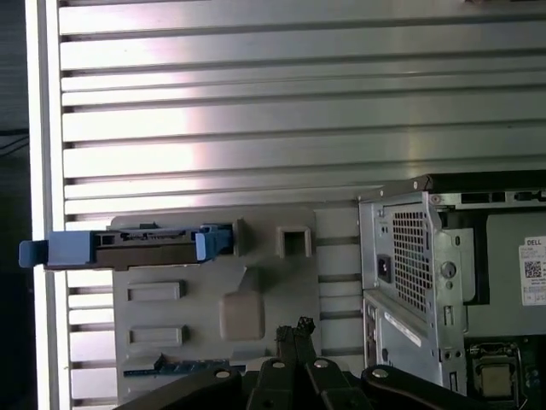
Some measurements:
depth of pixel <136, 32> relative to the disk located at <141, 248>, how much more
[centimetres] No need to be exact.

16

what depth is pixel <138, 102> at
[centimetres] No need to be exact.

37

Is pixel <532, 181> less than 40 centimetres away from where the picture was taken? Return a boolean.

True

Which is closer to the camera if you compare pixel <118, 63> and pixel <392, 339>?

pixel <392, 339>

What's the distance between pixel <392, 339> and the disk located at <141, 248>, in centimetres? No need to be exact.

20

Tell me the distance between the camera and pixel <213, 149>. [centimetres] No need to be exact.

37

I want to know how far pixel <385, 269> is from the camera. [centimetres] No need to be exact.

32

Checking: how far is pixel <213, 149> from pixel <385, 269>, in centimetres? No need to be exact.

21

